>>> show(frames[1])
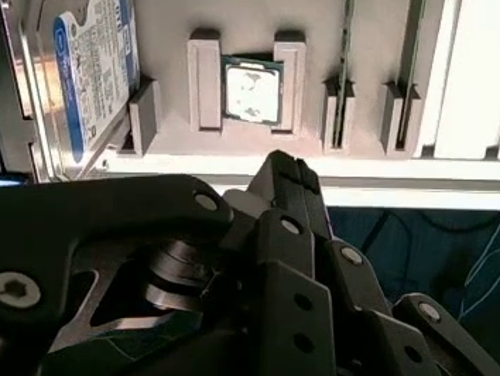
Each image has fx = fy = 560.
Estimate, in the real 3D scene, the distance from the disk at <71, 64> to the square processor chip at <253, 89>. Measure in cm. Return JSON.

{"answer_cm": 12}

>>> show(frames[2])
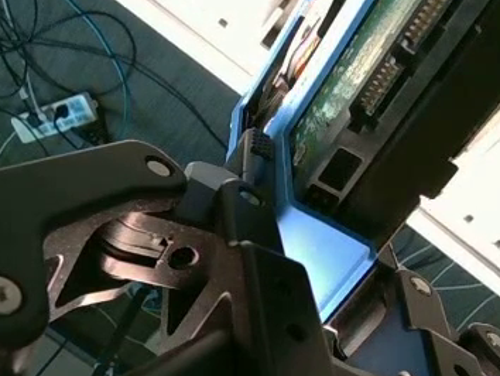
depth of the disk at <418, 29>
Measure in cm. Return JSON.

{"answer_cm": 12}

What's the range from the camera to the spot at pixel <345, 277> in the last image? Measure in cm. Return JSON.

{"answer_cm": 14}

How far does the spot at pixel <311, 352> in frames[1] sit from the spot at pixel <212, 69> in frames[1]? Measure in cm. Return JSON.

{"answer_cm": 26}

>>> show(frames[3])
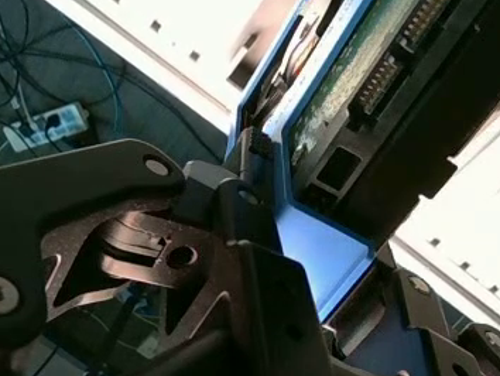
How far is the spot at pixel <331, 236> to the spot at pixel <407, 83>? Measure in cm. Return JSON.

{"answer_cm": 4}

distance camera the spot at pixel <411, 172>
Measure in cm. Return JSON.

{"answer_cm": 13}

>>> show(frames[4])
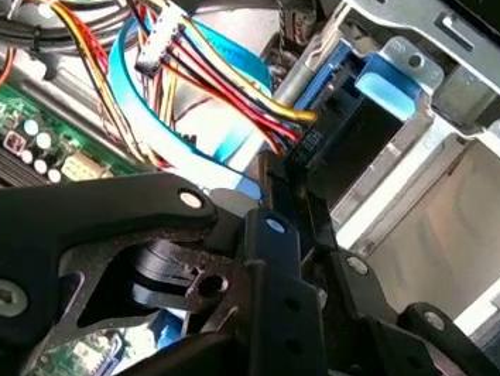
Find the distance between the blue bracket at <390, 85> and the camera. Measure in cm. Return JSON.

{"answer_cm": 14}

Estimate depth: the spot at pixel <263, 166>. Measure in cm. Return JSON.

{"answer_cm": 15}

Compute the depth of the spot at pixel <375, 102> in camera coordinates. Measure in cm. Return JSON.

{"answer_cm": 15}

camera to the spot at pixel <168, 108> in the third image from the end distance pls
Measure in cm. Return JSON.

{"answer_cm": 141}

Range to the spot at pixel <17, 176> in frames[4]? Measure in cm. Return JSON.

{"answer_cm": 32}

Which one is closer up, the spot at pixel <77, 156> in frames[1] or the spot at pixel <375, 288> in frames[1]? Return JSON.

{"answer": "spot at pixel <375, 288> in frames[1]"}

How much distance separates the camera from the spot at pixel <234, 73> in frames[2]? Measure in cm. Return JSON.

{"answer_cm": 49}

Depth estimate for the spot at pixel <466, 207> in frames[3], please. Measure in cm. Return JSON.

{"answer_cm": 51}

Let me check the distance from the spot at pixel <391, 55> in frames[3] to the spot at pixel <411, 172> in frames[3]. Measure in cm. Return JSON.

{"answer_cm": 3}

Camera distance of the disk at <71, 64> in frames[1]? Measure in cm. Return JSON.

{"answer_cm": 23}

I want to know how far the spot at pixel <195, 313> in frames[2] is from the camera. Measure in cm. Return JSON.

{"answer_cm": 11}

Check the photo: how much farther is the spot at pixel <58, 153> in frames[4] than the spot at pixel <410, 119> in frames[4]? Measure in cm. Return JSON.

{"answer_cm": 17}

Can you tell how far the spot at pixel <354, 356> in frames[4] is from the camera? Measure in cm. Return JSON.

{"answer_cm": 10}

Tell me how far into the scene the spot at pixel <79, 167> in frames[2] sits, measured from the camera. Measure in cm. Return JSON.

{"answer_cm": 10}

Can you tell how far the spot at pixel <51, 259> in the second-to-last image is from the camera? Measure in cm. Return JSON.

{"answer_cm": 9}

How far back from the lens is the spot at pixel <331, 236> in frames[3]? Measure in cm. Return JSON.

{"answer_cm": 14}

